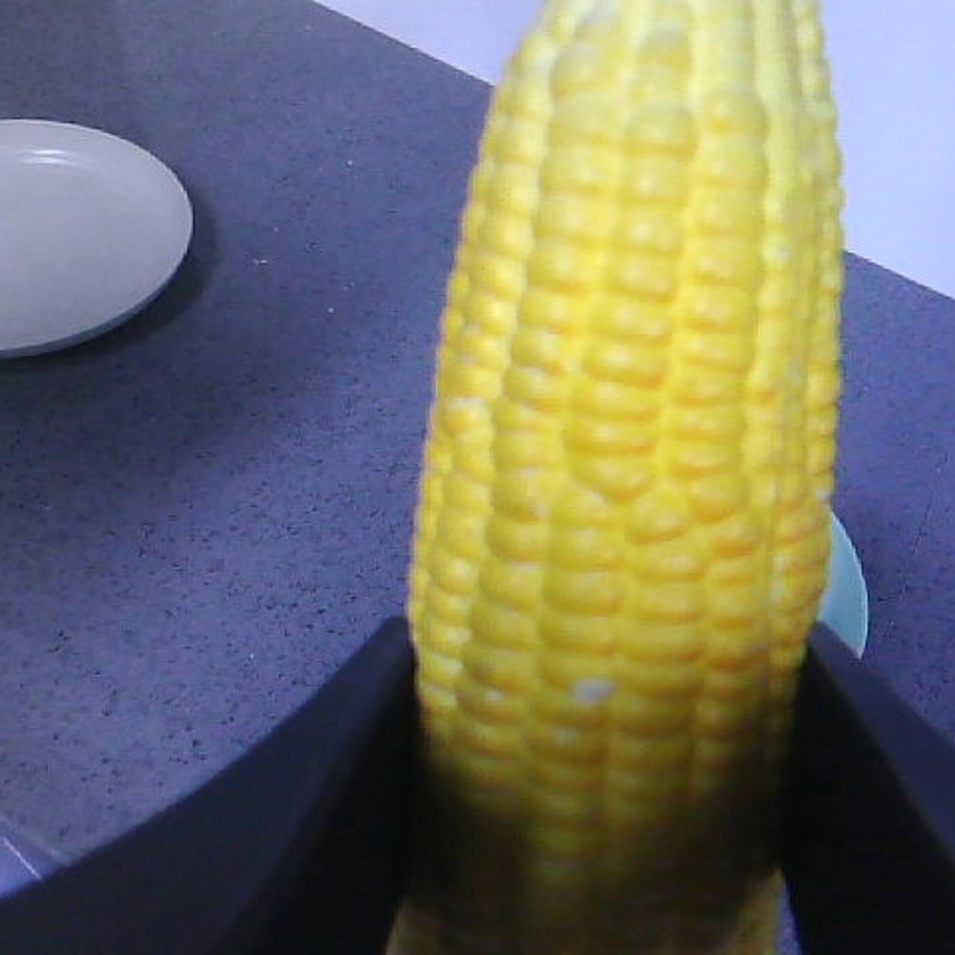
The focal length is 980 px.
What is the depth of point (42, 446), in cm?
50.8
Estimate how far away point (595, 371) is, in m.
0.09
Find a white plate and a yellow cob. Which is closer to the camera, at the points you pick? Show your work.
White plate: at (80, 217), depth ≈ 60.4 cm
Yellow cob: at (623, 536), depth ≈ 9.3 cm
Compare the depths: 9.3 < 60.4
Answer: yellow cob
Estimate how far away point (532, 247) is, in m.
0.09
